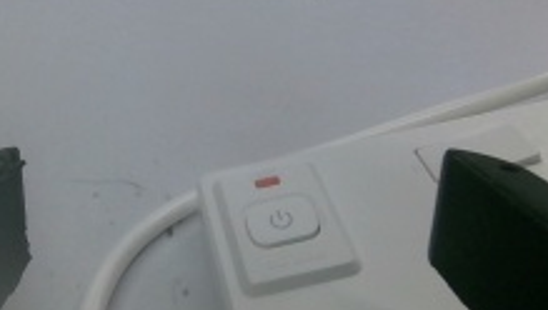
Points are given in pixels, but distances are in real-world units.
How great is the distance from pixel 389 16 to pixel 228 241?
15.6 cm

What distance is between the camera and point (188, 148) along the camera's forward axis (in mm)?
198

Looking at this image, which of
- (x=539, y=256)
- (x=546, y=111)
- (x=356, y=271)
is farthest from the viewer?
(x=546, y=111)

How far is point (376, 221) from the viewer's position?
144 millimetres

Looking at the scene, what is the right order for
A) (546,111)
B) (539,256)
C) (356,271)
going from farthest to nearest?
(546,111)
(356,271)
(539,256)

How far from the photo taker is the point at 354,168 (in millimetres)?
157

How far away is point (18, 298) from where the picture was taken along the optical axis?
154mm

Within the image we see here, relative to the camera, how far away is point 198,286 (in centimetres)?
15.8

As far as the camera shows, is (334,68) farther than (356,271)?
Yes

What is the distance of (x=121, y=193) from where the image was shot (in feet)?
0.601

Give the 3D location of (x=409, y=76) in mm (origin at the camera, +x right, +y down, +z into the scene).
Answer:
(51, -31, 224)

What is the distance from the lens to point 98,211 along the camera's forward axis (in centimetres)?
17.7

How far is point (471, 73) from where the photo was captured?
0.737ft

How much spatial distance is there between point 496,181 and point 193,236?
102mm

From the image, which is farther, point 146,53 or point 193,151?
point 146,53

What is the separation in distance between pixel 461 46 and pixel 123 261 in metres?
0.163

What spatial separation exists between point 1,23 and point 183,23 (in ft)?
0.325

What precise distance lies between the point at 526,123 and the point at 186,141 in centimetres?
10.8

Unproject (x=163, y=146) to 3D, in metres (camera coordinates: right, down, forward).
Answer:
(-0.041, -0.003, 0.199)

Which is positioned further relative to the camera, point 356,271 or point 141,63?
point 141,63

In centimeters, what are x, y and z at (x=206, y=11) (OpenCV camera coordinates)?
(-3.3, -7.1, 26.4)

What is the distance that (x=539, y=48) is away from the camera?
9.22 inches
